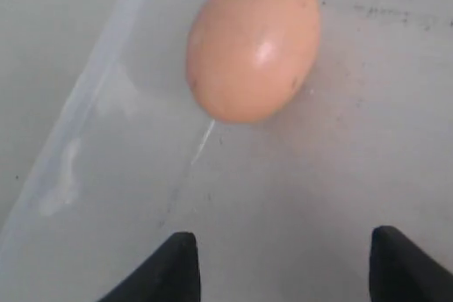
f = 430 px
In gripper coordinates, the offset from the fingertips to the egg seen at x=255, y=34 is 0.3 inches to the left, 2.3 inches up and 1.2 inches forward.
